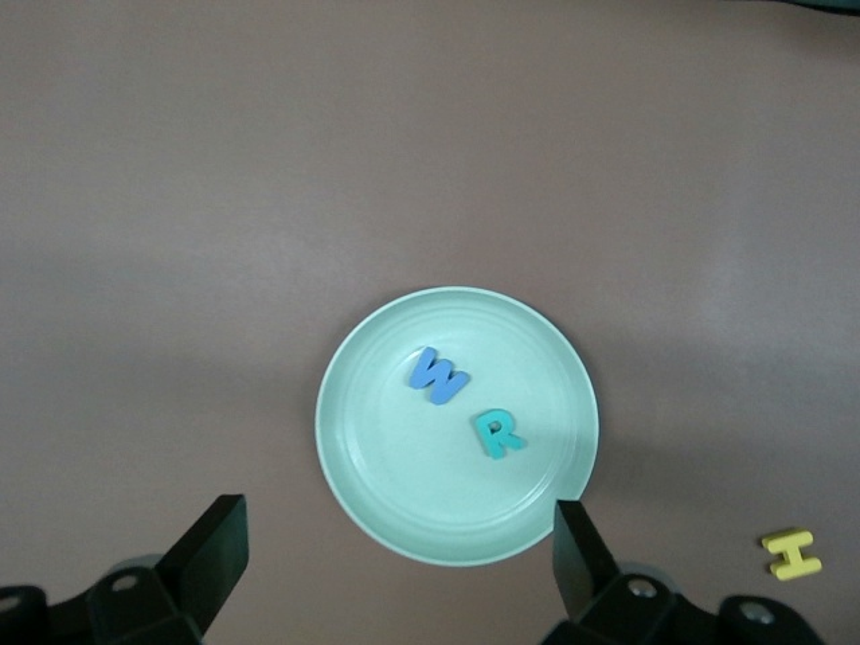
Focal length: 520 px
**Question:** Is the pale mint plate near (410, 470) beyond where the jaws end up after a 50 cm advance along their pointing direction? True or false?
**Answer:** False

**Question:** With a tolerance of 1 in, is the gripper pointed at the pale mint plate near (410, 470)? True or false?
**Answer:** False

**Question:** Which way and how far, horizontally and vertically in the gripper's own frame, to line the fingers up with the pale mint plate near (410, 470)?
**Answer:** 0.8 cm to the left, then 6.5 cm down

